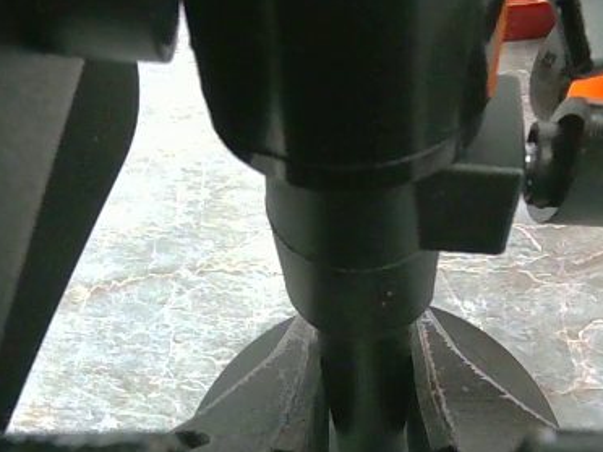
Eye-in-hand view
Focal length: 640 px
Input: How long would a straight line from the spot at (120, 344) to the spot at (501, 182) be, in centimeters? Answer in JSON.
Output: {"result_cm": 18.1}
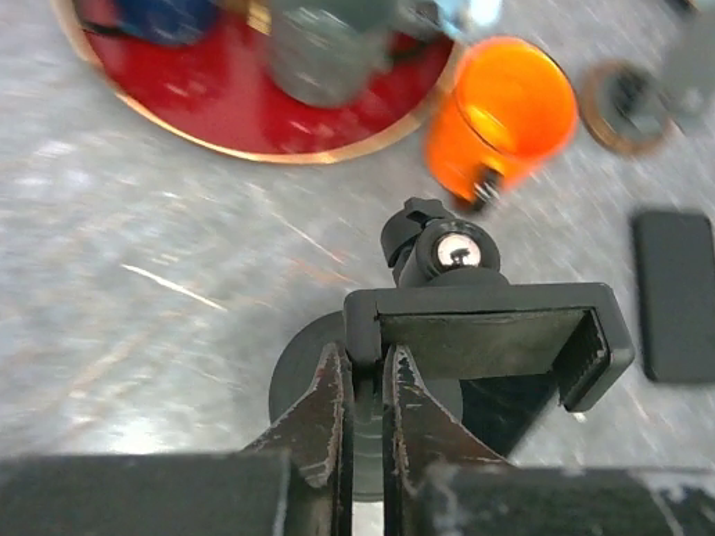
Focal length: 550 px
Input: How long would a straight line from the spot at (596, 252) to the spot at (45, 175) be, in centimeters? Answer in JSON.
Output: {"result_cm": 41.4}
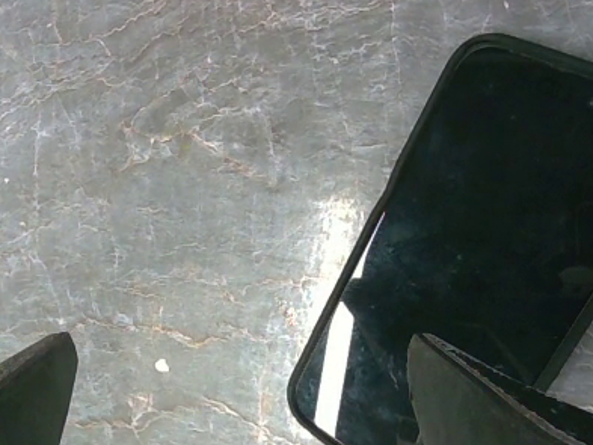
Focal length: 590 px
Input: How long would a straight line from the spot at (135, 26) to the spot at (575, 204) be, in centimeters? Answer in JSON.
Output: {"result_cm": 19.6}
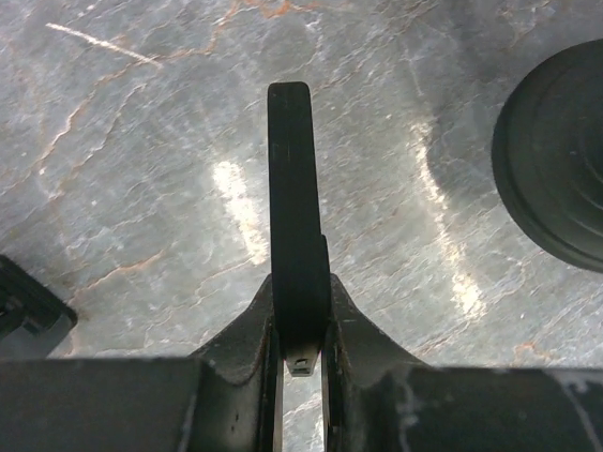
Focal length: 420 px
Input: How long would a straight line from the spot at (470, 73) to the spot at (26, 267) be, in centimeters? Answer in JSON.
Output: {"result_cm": 31.0}
